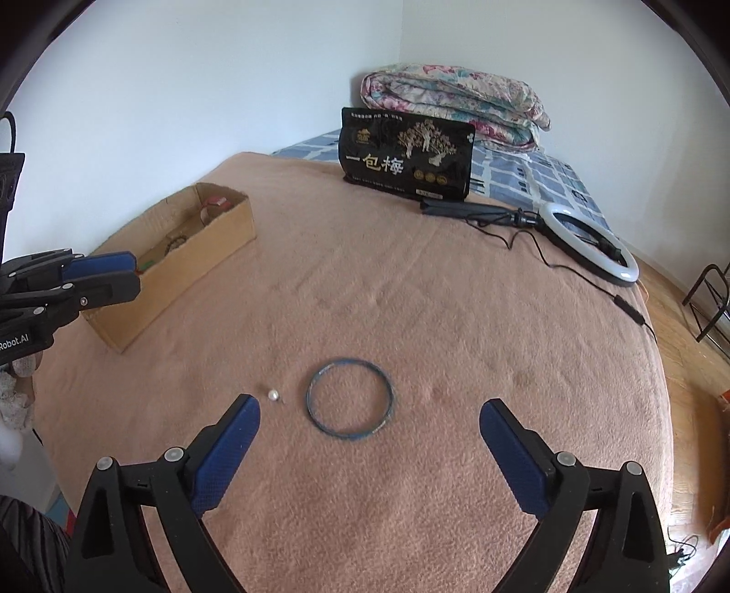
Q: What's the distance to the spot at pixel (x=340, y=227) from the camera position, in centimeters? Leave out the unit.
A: 38.2
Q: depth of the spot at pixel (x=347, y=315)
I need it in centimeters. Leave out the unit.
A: 27.6
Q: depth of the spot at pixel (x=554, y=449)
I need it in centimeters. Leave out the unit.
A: 18.5
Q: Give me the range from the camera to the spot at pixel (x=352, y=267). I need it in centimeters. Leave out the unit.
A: 32.3
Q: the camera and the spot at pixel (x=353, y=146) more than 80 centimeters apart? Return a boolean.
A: false
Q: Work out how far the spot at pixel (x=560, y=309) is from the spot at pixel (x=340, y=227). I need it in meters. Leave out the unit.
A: 0.318
